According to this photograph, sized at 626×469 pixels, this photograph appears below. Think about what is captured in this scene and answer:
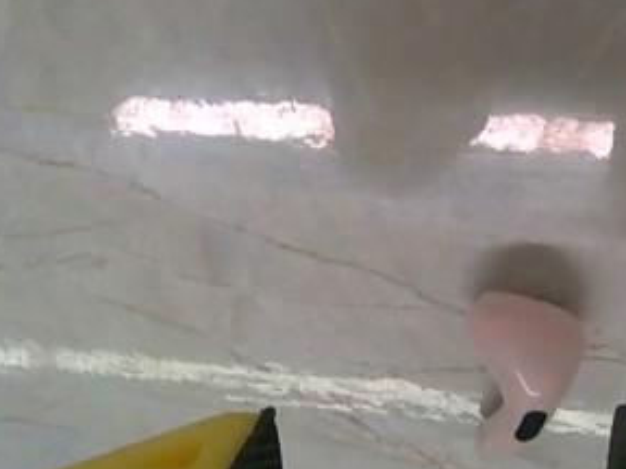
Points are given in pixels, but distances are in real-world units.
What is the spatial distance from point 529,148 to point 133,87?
0.175 ft

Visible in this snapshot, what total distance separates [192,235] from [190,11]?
0.115 ft

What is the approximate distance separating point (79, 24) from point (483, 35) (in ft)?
0.174

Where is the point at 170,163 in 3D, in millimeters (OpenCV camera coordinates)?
(-20, -10, 123)

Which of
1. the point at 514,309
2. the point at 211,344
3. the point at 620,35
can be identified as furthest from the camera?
the point at 211,344

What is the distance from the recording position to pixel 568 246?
112 mm

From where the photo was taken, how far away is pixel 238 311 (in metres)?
0.135

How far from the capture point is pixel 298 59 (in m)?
0.108

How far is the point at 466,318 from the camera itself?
0.123m

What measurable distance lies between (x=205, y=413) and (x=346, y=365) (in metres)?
0.029

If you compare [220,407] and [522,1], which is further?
[220,407]

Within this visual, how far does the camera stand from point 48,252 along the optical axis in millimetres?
140

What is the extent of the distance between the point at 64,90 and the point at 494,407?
7.8 centimetres

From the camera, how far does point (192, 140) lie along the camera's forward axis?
4.70 inches

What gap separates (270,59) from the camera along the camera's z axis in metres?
0.109

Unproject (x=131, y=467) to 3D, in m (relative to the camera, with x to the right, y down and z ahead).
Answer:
(-0.016, 0.020, 0.082)

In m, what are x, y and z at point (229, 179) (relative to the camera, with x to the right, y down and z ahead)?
(-0.011, -0.008, 0.122)

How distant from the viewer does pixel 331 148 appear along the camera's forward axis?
11.4 cm

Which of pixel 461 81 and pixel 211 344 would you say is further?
pixel 211 344

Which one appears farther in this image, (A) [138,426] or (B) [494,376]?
(A) [138,426]

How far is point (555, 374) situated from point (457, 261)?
0.065ft

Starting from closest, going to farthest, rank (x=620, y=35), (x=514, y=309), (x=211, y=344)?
(x=620, y=35), (x=514, y=309), (x=211, y=344)

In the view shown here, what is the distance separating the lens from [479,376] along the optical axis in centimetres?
12.9
